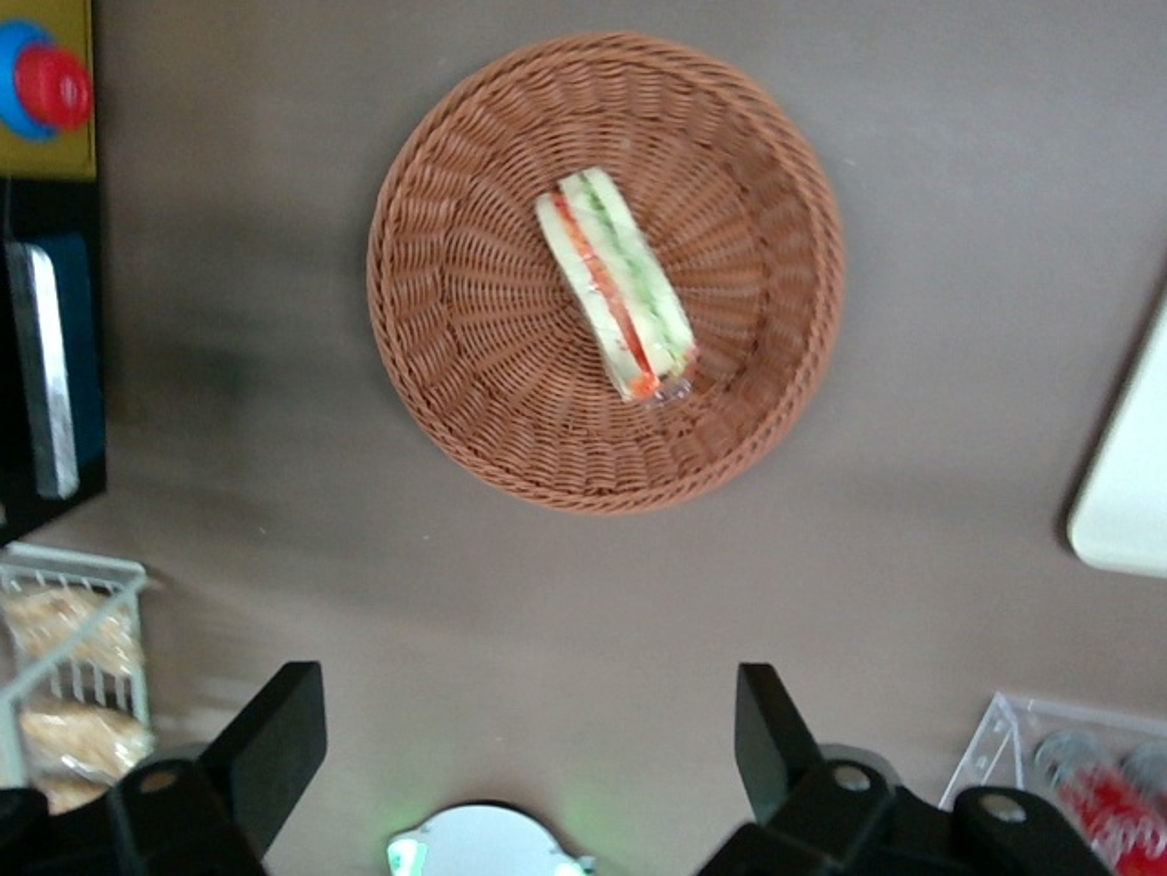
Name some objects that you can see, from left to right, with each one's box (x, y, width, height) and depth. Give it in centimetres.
- white plastic basket: [0, 542, 150, 245]; 61.3 cm
- packaged bread: [2, 584, 140, 91]; 55.8 cm
- red push button: [13, 44, 80, 86]; 38.4 cm
- packaged bread: [20, 699, 135, 84]; 61.3 cm
- packaged bread: [35, 776, 74, 40]; 63.4 cm
- brown wicker basket: [368, 33, 474, 480]; 49.2 cm
- wrapped sandwich: [536, 168, 161, 235]; 38.5 cm
- red plastic bottle: [1034, 730, 133, 146]; 52.7 cm
- white plastic tray: [1069, 294, 98, 283]; 52.7 cm

